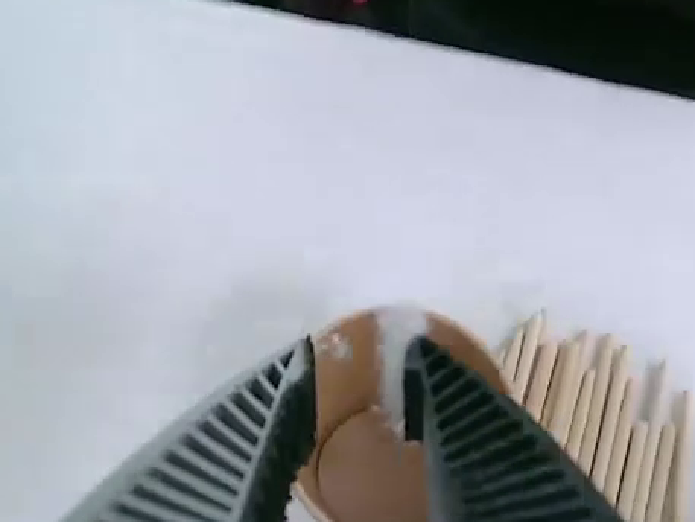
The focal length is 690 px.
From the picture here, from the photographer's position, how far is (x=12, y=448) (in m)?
0.291

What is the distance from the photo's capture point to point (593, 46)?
0.695 meters

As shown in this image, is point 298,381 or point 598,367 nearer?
point 298,381

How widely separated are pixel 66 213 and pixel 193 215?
0.063m

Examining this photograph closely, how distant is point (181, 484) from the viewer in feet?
0.312

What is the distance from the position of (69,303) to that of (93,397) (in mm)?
48

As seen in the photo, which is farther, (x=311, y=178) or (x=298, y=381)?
(x=311, y=178)

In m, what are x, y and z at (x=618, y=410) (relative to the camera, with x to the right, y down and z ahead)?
(0.116, 0.064, 0.299)

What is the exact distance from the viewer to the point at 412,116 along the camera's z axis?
370 mm

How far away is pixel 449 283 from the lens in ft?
1.070

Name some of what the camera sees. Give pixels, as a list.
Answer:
- cup [376,475]

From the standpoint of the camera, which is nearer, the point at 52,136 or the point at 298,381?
the point at 298,381

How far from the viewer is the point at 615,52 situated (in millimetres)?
695

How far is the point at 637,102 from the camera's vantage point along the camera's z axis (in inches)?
14.72

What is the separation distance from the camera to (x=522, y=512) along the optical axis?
0.089m

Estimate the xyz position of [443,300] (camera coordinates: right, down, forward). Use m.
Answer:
(0.045, 0.018, 0.322)

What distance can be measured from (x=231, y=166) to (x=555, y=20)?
0.474 m

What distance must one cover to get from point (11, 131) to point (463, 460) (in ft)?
1.129
